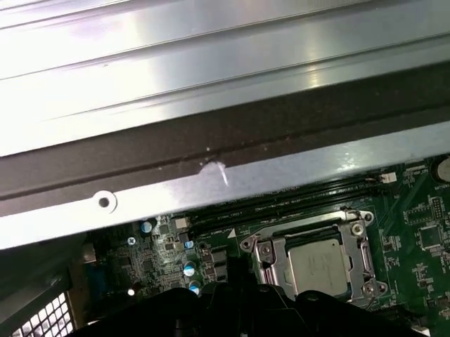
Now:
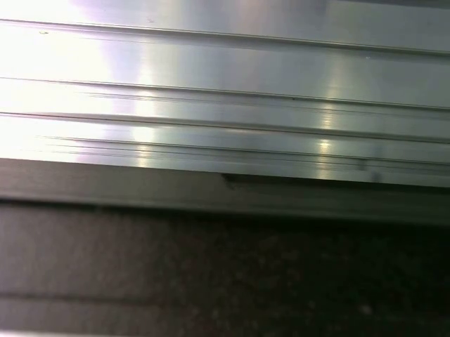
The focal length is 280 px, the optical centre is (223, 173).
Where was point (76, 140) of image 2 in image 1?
hidden
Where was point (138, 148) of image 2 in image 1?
hidden
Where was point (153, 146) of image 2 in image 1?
hidden
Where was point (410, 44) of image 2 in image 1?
out of view
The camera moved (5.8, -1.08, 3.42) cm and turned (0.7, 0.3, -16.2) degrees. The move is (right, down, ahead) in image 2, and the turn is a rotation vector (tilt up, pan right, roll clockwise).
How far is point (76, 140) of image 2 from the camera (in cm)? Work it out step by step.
Match in image 1: hidden, so can't triangulate
Depth by eye ≈ 20.4 cm
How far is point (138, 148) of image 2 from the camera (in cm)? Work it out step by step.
Match in image 1: hidden, so can't triangulate
Depth by eye ≈ 20.6 cm
